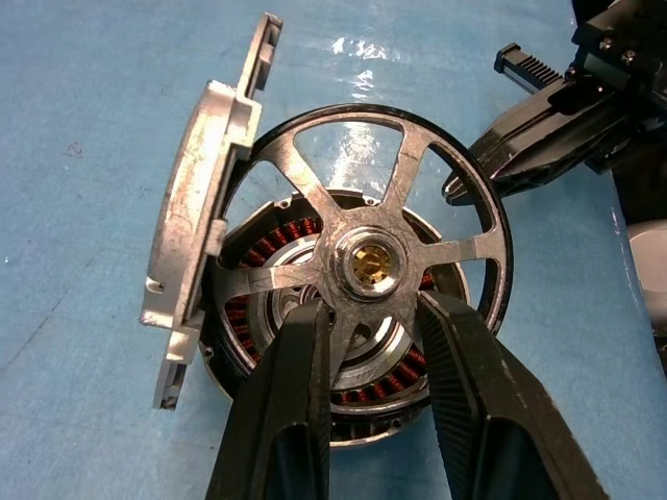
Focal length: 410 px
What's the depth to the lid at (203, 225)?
Approximately 85 mm.
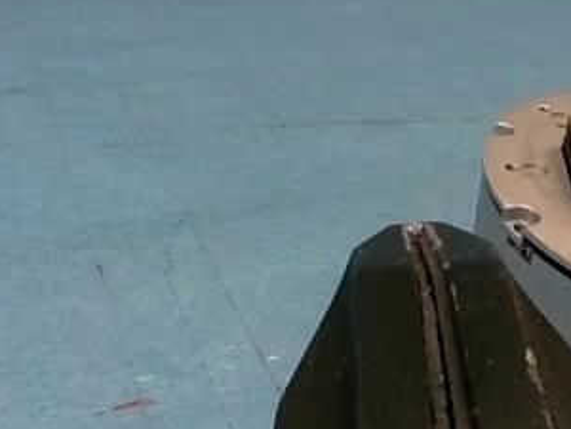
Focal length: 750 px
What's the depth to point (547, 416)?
Approximately 64 mm.
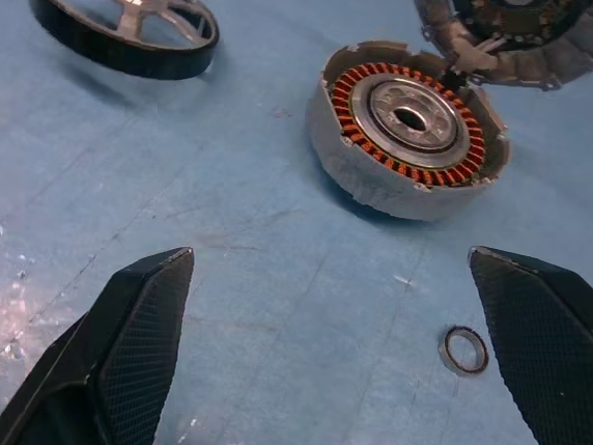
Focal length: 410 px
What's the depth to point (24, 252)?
Approximately 159 mm.
